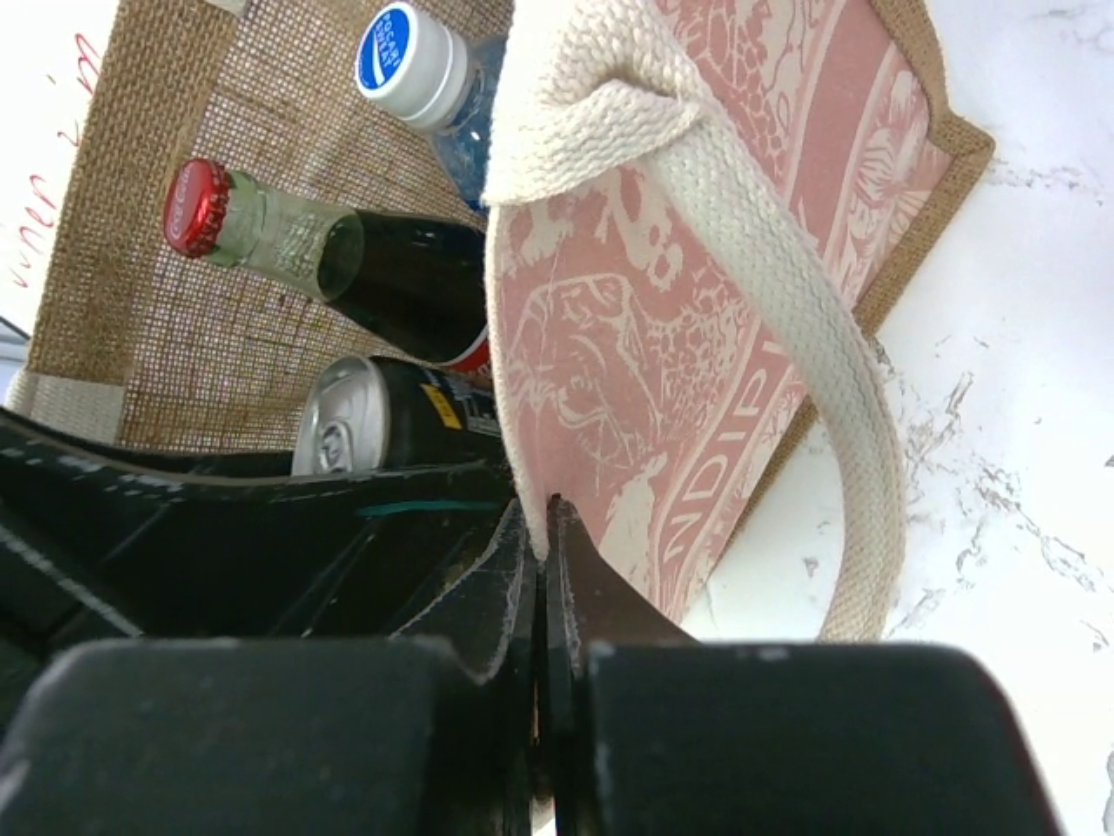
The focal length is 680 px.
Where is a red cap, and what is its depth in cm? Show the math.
Position in the image: (195, 208)
Endpoints: (183, 253), (207, 160)
Apparent size = √((207 - 183)² + (253 - 160)²) = 96 px
Physical size ≈ 2.6 cm
Distance = focal length · physical size / apparent size = 680 · 2.6 / 96 = 18.4 cm
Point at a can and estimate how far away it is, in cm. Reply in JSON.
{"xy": [380, 413], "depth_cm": 17.9}
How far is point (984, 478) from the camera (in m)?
0.27
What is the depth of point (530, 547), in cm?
11.3
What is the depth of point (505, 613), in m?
0.09
